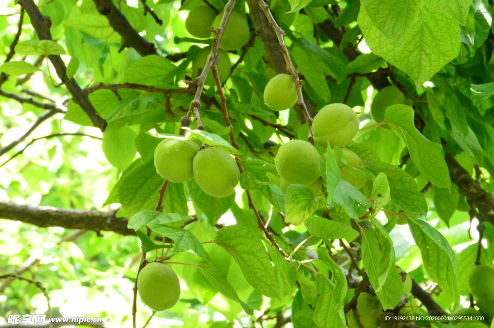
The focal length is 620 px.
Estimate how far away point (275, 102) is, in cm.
53.0
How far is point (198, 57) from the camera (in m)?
0.640
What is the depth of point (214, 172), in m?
0.456
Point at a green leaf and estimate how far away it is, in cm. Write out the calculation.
Pixel: (436, 255)
Opposite edges: (416, 218), (458, 303)
Size in pixels = sqrt((458 - 416)^2 + (303 - 218)^2) = 95 px
Actual size ≈ 7.6 cm
Depth = focal length * actual size / size in pixels = 620 * 7.6 / 95 = 49.6 cm
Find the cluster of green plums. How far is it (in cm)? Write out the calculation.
Pixel: (308, 156)
Opposite edges: (280, 186), (358, 118)
Size in pixels = sqrt((358 - 280)^2 + (186 - 118)^2) = 103 px
Actual size ≈ 7.8 cm
Depth = focal length * actual size / size in pixels = 620 * 7.8 / 103 = 47.0 cm
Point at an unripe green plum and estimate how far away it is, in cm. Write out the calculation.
Pixel: (216, 172)
Opposite edges: (202, 150), (230, 194)
Size in pixels = sqrt((230 - 202)^2 + (194 - 150)^2) = 52 px
Actual size ≈ 3.9 cm
Depth = focal length * actual size / size in pixels = 620 * 3.9 / 52 = 46.5 cm
